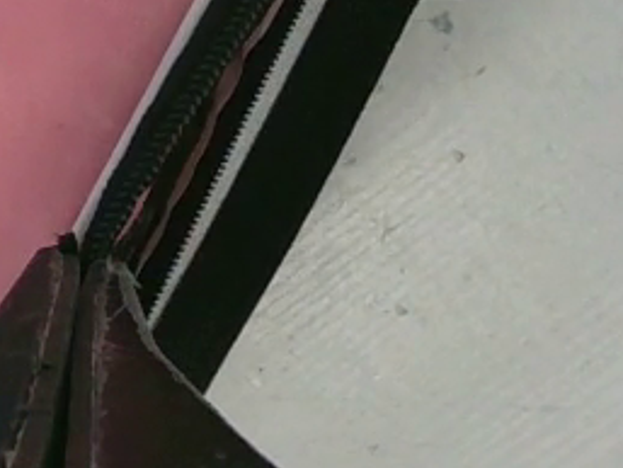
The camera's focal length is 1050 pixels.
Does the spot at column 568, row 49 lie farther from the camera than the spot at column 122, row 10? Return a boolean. true
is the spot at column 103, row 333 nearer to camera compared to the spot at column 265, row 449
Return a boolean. true
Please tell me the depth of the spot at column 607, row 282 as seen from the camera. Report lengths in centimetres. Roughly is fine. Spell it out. twenty-seven centimetres
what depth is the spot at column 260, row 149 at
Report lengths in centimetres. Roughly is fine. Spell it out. twenty-four centimetres
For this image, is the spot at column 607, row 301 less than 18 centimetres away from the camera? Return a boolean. false
